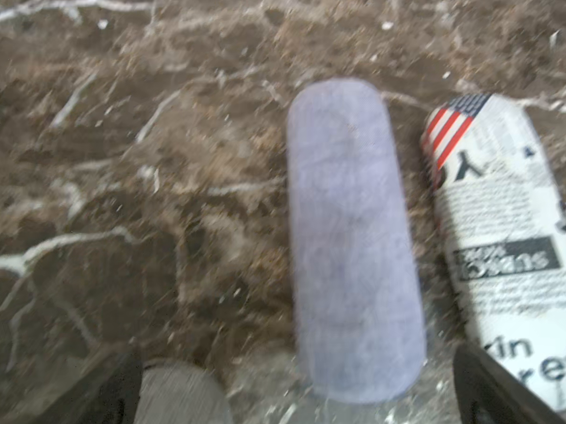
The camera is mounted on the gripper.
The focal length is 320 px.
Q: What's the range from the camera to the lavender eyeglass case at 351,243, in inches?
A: approx. 6.1 in
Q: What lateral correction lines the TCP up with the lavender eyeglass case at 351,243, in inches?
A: 1.1 in right
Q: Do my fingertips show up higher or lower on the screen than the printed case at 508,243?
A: lower
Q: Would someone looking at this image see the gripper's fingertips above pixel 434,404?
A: yes
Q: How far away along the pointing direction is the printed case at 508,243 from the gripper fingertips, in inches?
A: approx. 2.7 in
